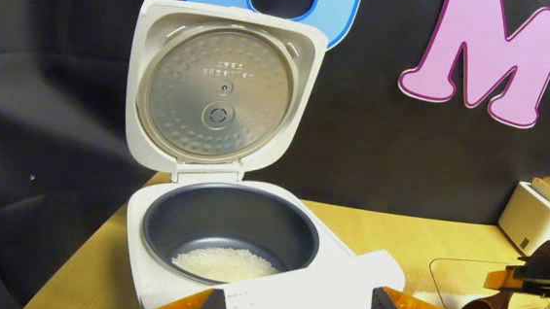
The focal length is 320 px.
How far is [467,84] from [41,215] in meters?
0.974

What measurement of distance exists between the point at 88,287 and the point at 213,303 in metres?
0.339

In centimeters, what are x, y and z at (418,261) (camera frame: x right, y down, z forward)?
(27.7, 24.1, 53.2)

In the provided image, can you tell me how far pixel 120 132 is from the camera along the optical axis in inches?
23.83

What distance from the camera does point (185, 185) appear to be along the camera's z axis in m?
0.403

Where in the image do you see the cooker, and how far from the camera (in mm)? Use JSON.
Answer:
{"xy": [263, 293], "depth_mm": 209}

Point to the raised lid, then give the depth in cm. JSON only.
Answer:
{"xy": [219, 89], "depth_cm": 37.8}

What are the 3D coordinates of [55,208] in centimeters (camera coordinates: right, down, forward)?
(-53.3, 14.5, 61.0)

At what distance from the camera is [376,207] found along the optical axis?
2.246ft

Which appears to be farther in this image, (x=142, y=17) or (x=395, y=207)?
(x=395, y=207)

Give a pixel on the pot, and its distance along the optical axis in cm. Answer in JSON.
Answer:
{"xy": [229, 230], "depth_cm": 45.8}

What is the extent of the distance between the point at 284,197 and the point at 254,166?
72 mm

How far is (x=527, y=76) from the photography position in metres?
0.451

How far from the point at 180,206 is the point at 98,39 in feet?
1.288

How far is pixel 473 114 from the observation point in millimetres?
522

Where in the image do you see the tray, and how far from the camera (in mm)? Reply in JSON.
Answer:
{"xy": [458, 274], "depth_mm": 483}

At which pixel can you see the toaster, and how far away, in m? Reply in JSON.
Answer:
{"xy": [532, 214], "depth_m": 0.572}

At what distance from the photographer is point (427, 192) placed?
65.5cm

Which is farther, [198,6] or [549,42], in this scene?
[549,42]

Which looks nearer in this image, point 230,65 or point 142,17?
point 142,17

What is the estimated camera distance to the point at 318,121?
56.4cm

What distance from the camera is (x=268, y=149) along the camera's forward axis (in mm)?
458
